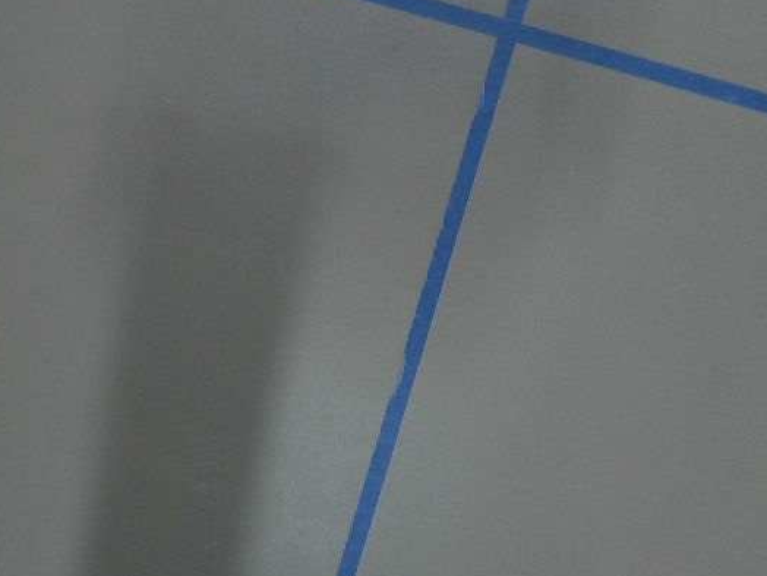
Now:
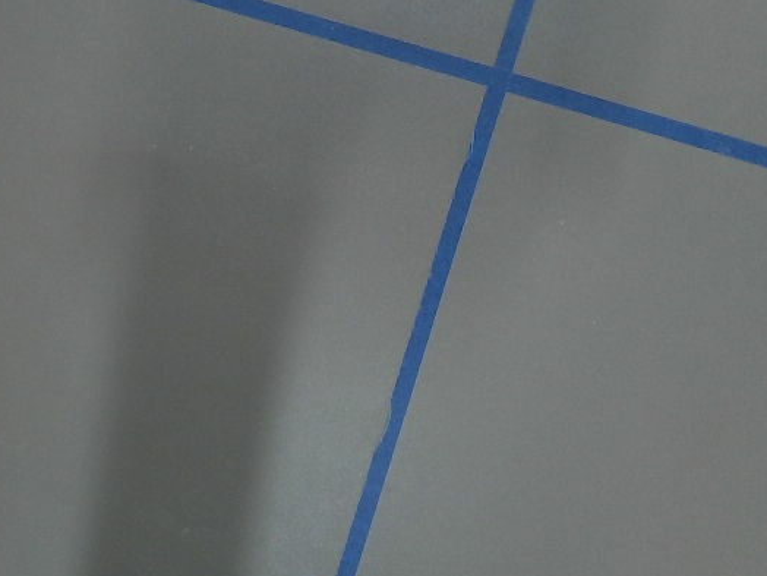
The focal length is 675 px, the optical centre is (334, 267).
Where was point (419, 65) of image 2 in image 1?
[430, 17]
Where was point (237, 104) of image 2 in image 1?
[251, 58]
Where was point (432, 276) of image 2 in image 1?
[444, 226]
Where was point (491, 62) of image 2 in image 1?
[501, 13]
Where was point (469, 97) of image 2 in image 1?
[479, 49]
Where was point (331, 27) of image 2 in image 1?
out of view
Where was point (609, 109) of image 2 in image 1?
[618, 59]
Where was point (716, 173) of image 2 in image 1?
[723, 121]
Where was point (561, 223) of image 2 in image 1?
[571, 172]
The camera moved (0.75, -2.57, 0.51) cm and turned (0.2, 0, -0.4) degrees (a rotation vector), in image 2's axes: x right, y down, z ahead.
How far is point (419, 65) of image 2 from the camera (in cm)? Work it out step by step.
Match in image 1: (430, 17)
Lens distortion: small
Corrected for the turn = (430, 17) rotated by (-0.2, 0, 0.4) degrees = (432, 20)
Parallax in y = 20 - 65 = -45 px
Pixels from centre = 20 - 267 = -247 px
Depth = (focal length * move down - pixels from centre * move ahead) / parallax = (675 * (-2.57) - (-247) * 0.51) / (-45) = (-1734.75 - (-125.97)) / (-45) = -1608.78 / (-45) = 35.8 cm
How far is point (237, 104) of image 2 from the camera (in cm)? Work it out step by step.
Match in image 1: (251, 58)
Lens distortion: small
Corrected for the turn = (251, 58) rotated by (-0.2, 0, 0.4) degrees = (253, 60)
Parallax in y = 60 - 104 = -44 px
Pixels from centre = 60 - 267 = -207 px
Depth = (focal length * move down - pixels from centre * move ahead) / parallax = (675 * (-2.57) - (-207) * 0.51) / (-44) = (-1734.75 - (-105.57)) / (-44) = -1629.18 / (-44) = 37.0 cm
